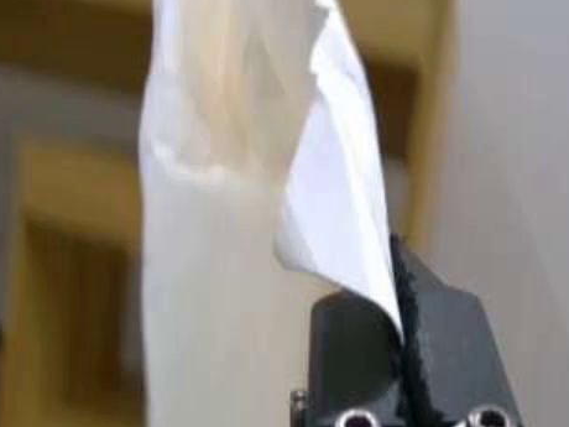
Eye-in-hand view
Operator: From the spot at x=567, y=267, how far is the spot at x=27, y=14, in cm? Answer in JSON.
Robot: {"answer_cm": 128.1}
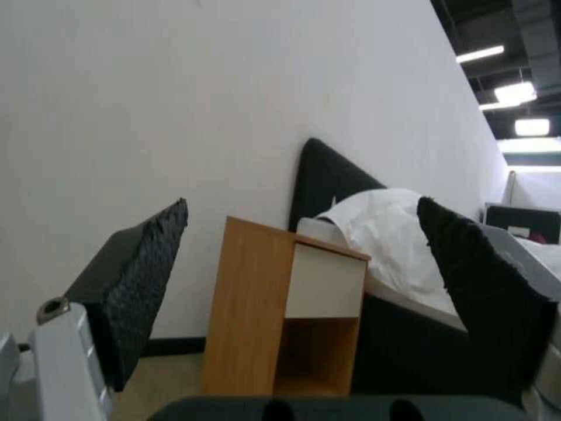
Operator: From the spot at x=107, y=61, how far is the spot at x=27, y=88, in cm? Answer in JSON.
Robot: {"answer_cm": 20.5}
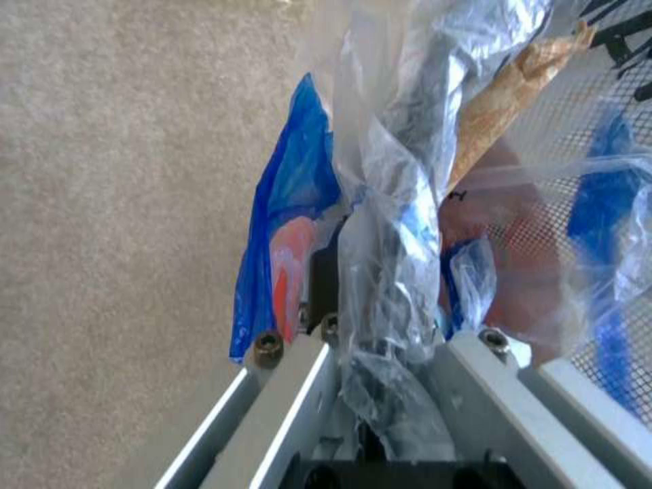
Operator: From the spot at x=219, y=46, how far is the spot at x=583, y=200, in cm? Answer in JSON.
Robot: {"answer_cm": 45.2}
